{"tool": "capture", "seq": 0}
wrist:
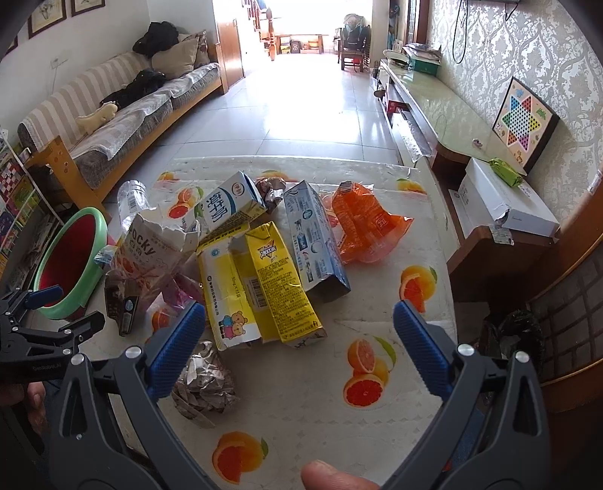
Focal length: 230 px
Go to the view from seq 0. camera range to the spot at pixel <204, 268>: 24 centimeters
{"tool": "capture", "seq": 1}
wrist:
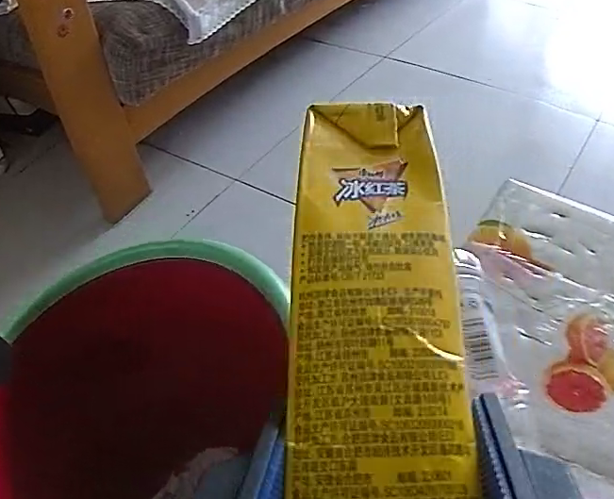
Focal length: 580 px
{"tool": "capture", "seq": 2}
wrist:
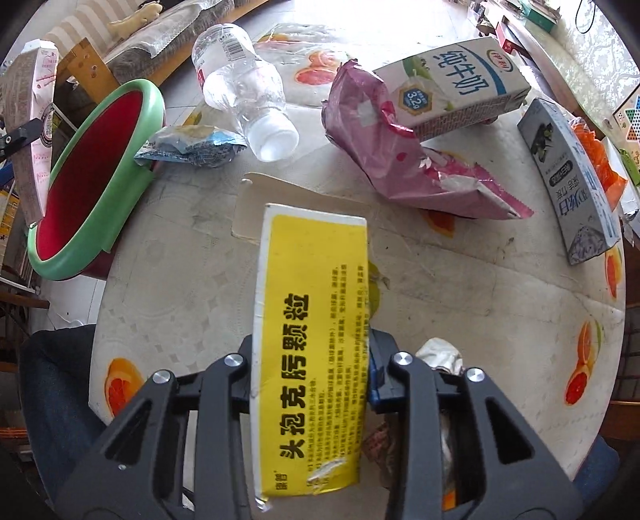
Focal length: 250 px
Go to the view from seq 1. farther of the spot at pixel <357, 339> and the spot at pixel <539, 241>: the spot at pixel <539, 241>
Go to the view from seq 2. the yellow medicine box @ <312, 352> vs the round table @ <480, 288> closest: the yellow medicine box
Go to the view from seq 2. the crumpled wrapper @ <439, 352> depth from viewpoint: 10 centimeters
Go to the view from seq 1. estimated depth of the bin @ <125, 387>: 46 centimeters
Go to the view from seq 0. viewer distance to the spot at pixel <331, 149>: 124 centimeters
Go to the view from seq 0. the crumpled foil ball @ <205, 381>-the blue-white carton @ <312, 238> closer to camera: the crumpled foil ball
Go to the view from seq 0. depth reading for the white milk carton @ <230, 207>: 26 centimeters
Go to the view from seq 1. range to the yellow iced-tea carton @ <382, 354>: 11 centimeters
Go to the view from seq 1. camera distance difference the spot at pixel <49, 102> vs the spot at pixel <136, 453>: 76 centimeters
